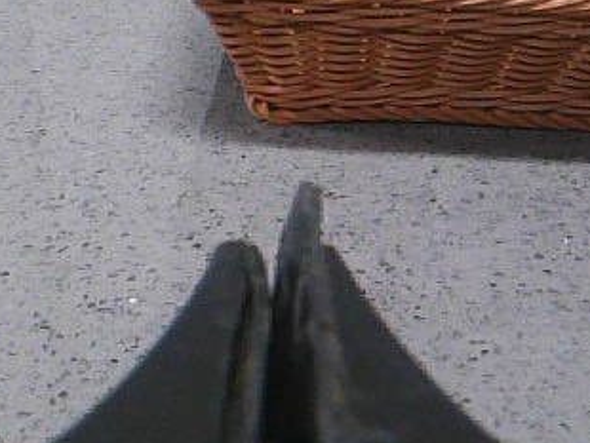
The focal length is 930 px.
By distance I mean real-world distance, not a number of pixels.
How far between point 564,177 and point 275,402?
23.9cm

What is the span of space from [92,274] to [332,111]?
116 millimetres

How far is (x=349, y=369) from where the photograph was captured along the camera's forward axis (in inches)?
3.19

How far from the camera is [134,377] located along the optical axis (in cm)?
8.2

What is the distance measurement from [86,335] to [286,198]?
0.279 feet

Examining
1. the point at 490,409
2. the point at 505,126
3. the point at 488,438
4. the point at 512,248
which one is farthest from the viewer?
the point at 505,126

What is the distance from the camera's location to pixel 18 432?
0.706 ft

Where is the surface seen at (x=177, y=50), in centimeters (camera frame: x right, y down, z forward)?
(-5.2, -7.6, 40.7)

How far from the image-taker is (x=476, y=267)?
0.890 feet

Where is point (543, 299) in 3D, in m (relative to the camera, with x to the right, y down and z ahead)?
(0.067, 0.021, 0.260)

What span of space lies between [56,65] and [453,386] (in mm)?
236

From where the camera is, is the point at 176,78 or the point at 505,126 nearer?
the point at 505,126

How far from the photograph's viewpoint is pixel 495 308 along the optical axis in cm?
25.6

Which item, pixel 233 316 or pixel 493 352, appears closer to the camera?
pixel 233 316

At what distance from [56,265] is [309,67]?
0.111 m

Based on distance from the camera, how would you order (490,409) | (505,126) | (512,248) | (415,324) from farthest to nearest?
(505,126) > (512,248) > (415,324) > (490,409)

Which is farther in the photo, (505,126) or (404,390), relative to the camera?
(505,126)

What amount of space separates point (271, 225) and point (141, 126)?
8.1cm

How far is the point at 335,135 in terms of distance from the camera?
0.339 m

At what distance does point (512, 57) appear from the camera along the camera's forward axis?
309 mm

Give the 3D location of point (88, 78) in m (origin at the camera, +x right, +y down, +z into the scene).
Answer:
(-0.085, -0.058, 0.379)

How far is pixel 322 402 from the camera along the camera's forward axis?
77mm

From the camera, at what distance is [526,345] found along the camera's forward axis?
24.4cm
